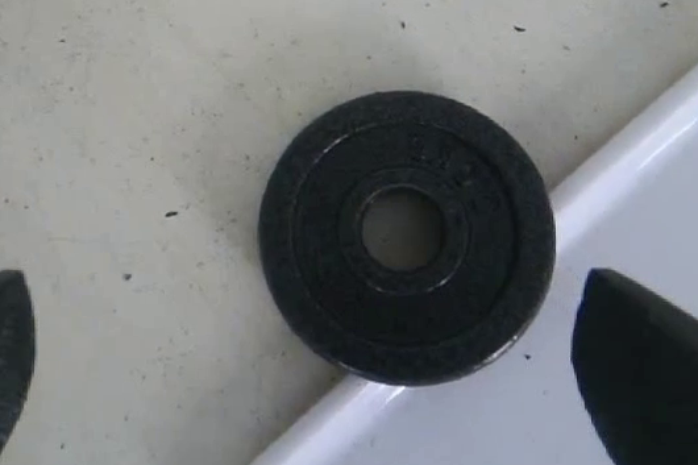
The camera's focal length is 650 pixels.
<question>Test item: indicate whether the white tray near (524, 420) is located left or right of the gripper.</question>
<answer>right</answer>
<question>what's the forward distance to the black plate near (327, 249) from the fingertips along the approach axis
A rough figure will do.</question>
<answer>8 cm</answer>
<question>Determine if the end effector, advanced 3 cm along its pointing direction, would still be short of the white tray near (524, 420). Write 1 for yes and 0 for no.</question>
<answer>1</answer>
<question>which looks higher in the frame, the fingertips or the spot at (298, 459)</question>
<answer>the fingertips</answer>
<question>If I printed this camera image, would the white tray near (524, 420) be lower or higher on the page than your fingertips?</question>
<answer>lower</answer>
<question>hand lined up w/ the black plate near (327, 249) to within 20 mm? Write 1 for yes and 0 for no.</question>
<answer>0</answer>
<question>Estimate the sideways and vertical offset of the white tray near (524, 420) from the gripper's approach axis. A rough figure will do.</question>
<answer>right by 7 cm, down by 9 cm</answer>
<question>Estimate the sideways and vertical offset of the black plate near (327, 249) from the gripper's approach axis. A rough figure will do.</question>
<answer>right by 1 cm, down by 3 cm</answer>
